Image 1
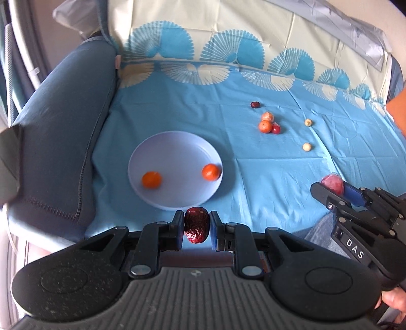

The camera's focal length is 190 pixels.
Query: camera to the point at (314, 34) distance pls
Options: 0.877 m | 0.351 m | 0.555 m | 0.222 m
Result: 0.555 m
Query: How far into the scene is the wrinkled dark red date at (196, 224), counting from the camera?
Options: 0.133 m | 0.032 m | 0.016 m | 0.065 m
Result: 0.133 m
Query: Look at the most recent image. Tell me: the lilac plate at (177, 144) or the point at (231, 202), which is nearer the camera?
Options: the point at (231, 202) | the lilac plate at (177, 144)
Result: the point at (231, 202)
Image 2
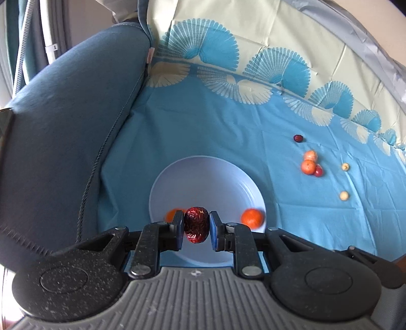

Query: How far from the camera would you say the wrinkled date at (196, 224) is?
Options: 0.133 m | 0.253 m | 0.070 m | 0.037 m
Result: 0.133 m
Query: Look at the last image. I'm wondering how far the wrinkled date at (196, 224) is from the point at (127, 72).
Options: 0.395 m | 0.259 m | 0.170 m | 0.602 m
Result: 0.395 m
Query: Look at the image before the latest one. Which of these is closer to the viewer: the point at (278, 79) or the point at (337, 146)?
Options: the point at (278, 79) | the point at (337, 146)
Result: the point at (337, 146)
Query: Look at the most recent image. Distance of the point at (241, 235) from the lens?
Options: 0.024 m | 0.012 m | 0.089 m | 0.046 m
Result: 0.089 m
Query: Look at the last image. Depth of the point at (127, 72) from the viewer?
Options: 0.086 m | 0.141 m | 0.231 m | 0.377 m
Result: 0.377 m
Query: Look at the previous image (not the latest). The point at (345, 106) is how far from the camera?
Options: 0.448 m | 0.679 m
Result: 0.679 m
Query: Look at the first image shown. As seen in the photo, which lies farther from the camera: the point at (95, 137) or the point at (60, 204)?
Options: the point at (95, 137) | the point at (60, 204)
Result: the point at (95, 137)
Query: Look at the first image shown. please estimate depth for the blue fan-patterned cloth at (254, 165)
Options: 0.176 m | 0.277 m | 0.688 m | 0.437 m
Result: 0.437 m
